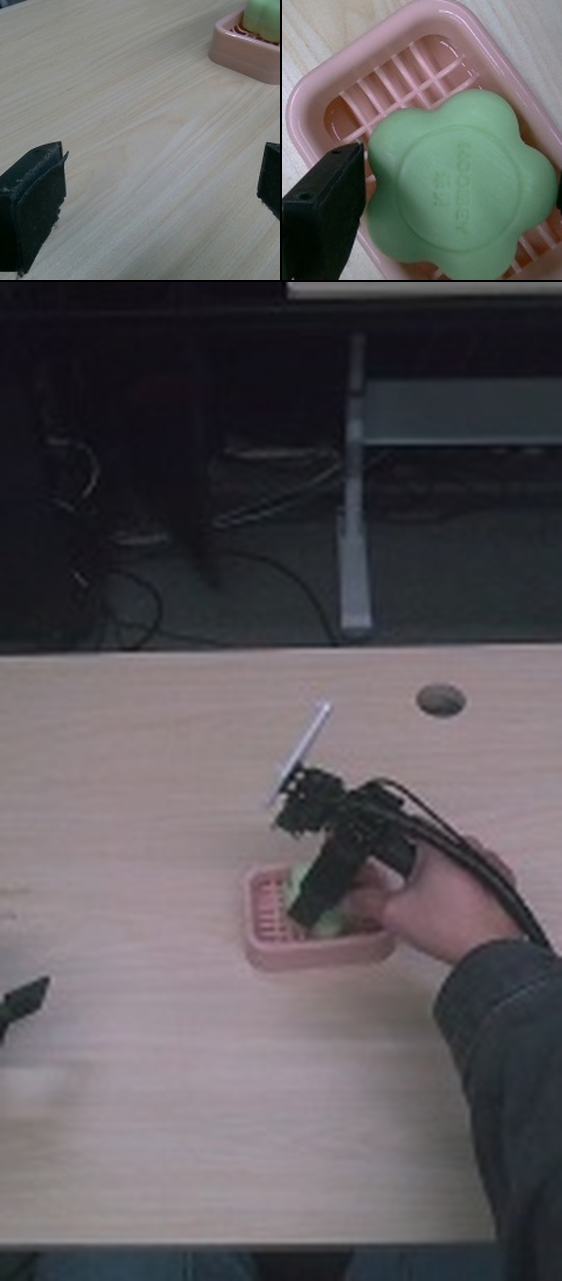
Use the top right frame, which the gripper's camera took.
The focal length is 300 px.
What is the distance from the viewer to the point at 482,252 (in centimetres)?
9.3

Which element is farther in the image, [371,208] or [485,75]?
[485,75]

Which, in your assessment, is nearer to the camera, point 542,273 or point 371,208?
point 371,208

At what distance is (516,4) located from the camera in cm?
14.3

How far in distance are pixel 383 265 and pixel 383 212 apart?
1.08 inches

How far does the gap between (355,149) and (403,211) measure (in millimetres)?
24

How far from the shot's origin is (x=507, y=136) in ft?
0.313

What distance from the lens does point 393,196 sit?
95 mm

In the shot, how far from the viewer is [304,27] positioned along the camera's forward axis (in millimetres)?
149

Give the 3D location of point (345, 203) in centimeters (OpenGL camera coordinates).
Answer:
(-2.0, -1.6, -7.8)

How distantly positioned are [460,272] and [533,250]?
0.046 metres

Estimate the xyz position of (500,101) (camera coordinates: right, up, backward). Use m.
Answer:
(0.026, 0.013, -0.098)

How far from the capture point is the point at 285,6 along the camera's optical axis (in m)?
0.150

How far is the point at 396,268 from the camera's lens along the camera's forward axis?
0.111 m

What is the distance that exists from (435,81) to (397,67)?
1.7 centimetres

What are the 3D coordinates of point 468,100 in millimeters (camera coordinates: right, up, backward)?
(15, 13, -98)

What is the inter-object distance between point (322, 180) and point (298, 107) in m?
0.054

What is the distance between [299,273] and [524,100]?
9.1 centimetres

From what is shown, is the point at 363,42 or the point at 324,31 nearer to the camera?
the point at 363,42

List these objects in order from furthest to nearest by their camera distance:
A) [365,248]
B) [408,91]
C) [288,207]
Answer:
[408,91]
[365,248]
[288,207]

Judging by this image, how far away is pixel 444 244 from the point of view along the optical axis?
0.093 meters

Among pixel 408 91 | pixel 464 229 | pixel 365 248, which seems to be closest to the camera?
pixel 464 229

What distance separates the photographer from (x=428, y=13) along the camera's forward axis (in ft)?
0.373
